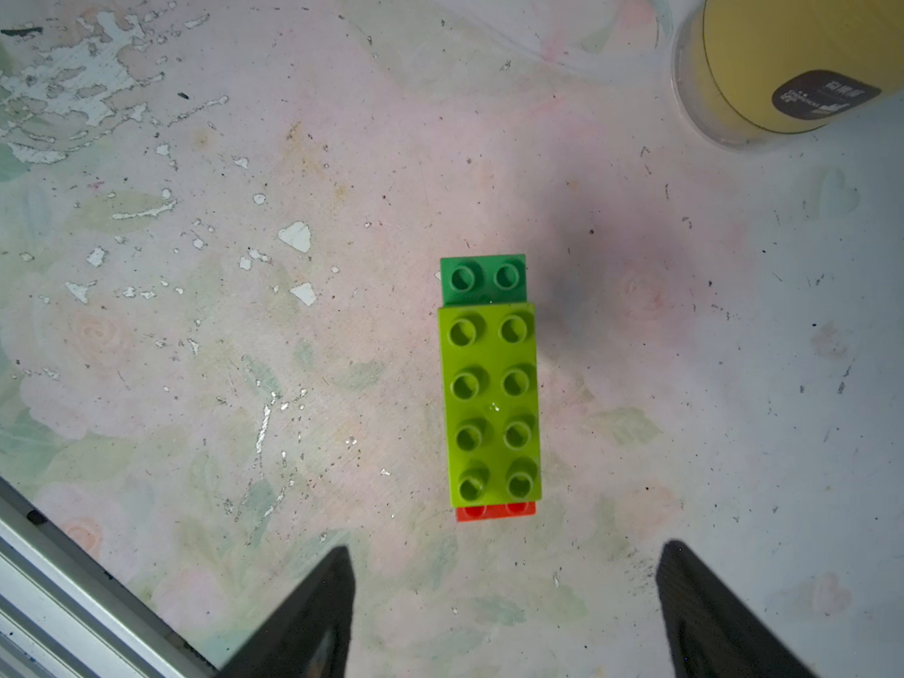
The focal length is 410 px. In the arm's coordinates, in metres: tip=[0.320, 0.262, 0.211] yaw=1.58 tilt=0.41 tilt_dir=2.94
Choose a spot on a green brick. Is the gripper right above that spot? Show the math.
Green brick: at (482, 280)
Where the gripper would land: (488, 472)
Offset right in the image ~ -0.002 m
Offset up in the image ~ 0.063 m
Image right, in the arm's axes = (cos(yaw), sin(yaw)) = (cos(1.58), sin(1.58)) = (-0.009, 1.000)
Image up, in the arm's axes = (-sin(yaw), cos(yaw)) = (-1.000, -0.009)
Move = offset right * image right + offset up * image up = -0.002 * (-0.009, 1.000) + 0.063 * (-1.000, -0.009) = (-0.063, -0.003) m
Goal = tip + move = (0.320, 0.262) + (-0.063, -0.003) = (0.257, 0.259) m
Distance to move = sqrt((-0.063)**2 + (-0.003)**2) = 0.063 m
Lined up (within 0.02 m)? 0.063 >= 0.02, so no
